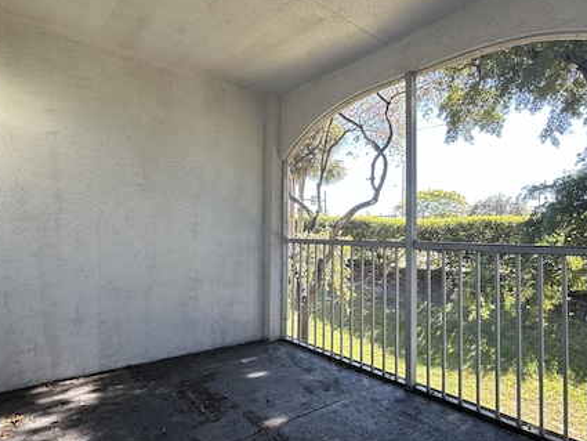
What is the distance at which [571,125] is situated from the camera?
8.13 feet

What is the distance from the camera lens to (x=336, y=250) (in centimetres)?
447

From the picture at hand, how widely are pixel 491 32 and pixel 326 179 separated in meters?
2.60

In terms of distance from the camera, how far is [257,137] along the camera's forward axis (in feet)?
13.4

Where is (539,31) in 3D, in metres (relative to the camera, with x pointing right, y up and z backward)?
(1.48, 1.13, -2.07)

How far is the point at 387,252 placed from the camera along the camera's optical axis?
308 cm

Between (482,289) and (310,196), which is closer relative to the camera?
(482,289)

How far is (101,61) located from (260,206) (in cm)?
199

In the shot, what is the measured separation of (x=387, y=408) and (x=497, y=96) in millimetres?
2611

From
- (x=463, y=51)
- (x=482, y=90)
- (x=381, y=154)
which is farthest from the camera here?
(x=381, y=154)

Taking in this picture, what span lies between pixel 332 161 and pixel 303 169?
0.42 metres

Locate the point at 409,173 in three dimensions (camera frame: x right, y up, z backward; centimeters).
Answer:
(94, 38, -282)

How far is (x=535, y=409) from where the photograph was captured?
10.6ft

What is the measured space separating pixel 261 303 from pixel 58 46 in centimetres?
301

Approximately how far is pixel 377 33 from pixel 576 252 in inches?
82.2

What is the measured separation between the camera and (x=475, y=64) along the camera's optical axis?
299 cm

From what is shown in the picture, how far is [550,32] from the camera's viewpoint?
2.04 metres

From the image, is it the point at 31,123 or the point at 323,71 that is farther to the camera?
the point at 323,71

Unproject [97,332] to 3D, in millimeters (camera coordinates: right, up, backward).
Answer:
(-1637, -942, -3080)

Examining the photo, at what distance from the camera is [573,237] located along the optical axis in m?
2.42

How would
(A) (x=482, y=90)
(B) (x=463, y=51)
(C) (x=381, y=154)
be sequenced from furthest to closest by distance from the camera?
(C) (x=381, y=154), (A) (x=482, y=90), (B) (x=463, y=51)

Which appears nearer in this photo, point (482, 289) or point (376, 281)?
point (482, 289)

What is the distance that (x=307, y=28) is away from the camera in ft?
9.07
